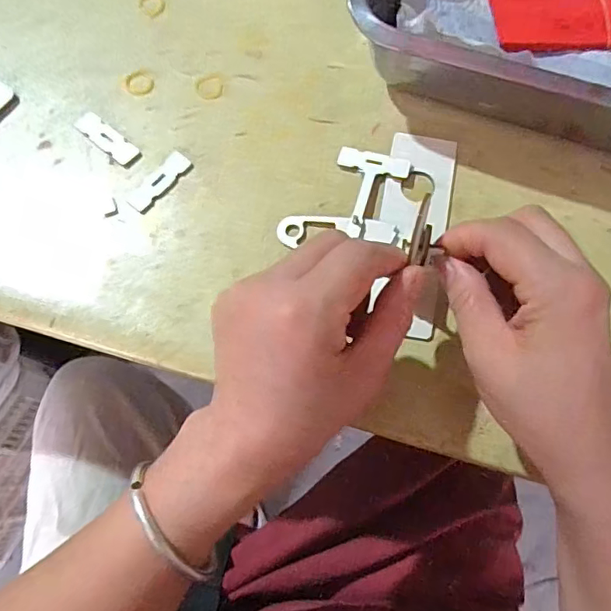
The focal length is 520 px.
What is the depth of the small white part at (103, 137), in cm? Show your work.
Edges: (79, 118), (135, 163)
Physical span ≈ 4.9 cm
Apparent span = √((135 - 79)² + (163 - 118)²) = 72 px
Distance = focal length · physical span / apparent span = 520 · 4.9 / 72 = 35.4 cm
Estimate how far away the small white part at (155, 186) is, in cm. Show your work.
Edges: (132, 208), (187, 157)
Physical span ≈ 5.1 cm
Apparent span = √((187 - 132)² + (208 - 157)²) = 75 px
Distance = focal length · physical span / apparent span = 520 · 5.1 / 75 = 35.4 cm
